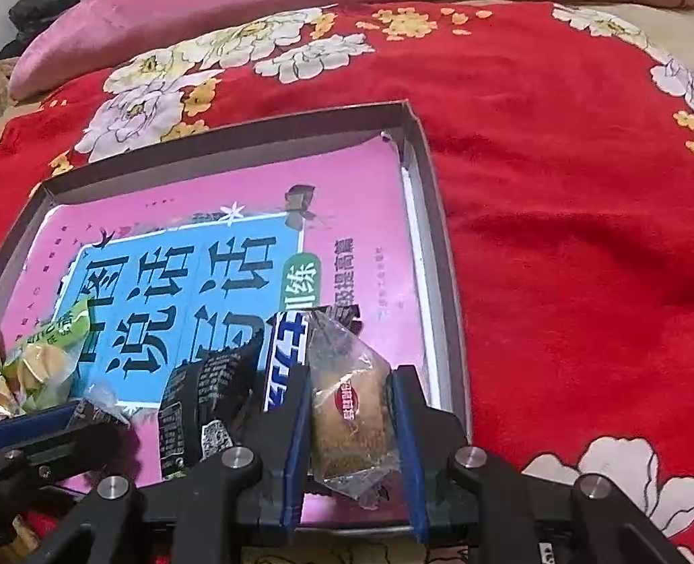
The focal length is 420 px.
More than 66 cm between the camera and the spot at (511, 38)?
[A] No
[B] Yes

[A]

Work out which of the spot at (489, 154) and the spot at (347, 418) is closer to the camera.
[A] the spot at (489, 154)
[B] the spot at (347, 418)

[B]

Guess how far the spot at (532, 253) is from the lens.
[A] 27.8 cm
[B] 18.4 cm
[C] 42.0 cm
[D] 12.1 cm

[B]

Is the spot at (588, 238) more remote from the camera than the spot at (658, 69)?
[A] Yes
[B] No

[B]

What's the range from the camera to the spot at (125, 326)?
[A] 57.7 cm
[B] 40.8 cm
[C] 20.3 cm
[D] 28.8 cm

[C]

